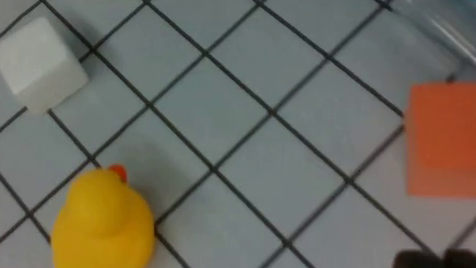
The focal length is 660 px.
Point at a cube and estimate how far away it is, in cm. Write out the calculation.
Position in the image: (459, 140)
Endpoints: (460, 82), (460, 198)
Size in the image = 198 - 82 = 116 px
Actual size ≈ 6.1 cm
Depth = focal length × actual size / size in the image = 660 × 6.1 / 116 = 34.7 cm
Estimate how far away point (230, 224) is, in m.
0.368
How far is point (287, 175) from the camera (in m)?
0.376
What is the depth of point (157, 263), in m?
0.365
